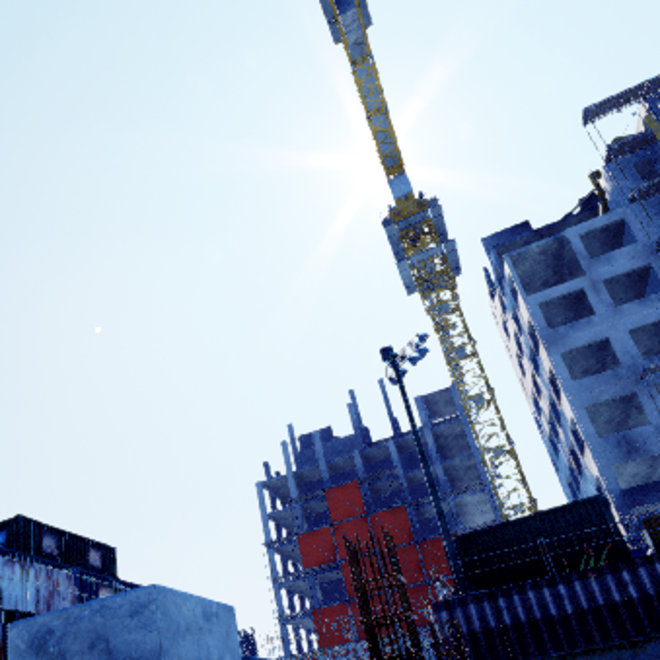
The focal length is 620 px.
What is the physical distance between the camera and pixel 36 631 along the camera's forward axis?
6.14ft

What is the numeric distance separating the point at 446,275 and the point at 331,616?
34.7 meters

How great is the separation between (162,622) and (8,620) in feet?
46.1

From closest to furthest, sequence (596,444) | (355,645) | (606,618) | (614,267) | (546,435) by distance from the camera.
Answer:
(606,618)
(355,645)
(596,444)
(614,267)
(546,435)

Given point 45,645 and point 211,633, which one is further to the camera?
point 211,633

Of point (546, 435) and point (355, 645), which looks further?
point (546, 435)

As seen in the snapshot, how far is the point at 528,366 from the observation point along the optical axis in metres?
53.6

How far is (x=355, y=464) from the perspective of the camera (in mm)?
71574

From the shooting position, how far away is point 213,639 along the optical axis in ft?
6.77

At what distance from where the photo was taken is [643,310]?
4257cm

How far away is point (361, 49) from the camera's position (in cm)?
5882

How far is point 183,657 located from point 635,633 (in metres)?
22.7

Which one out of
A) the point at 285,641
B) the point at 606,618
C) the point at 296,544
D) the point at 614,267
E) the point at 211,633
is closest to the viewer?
the point at 211,633

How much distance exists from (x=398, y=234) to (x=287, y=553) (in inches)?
1444

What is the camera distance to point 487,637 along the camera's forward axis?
834 inches

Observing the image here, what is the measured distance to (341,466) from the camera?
2803 inches

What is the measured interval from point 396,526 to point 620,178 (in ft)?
115

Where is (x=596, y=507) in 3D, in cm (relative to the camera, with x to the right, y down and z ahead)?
(952, 666, 2342)

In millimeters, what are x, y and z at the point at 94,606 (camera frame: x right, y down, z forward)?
(-782, 918, 1859)

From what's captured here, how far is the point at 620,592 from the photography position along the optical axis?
20927 mm

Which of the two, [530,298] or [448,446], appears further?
[448,446]

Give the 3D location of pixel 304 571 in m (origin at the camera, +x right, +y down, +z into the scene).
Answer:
(-2.76, 25.28, 61.61)

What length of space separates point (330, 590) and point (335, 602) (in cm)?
691
